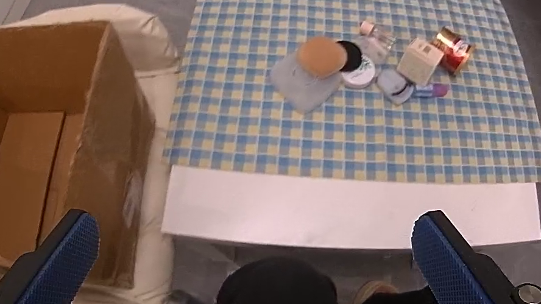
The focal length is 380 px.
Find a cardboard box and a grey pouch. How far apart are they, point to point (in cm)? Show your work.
Cardboard box: at (28, 125), depth: about 55.6 cm
Grey pouch: at (303, 89), depth: about 51.2 cm
Gap across the image: about 45.4 cm
Depth gap = 55.6 - 51.2 = 4.4 cm
Distance = sqrt(gap across the image^2 + depth gap^2) = sqrt(45.4^2 + 4.4^2) = 45.6 cm
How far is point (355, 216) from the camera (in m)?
0.447
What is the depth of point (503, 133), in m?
0.489
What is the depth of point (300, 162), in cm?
48.3
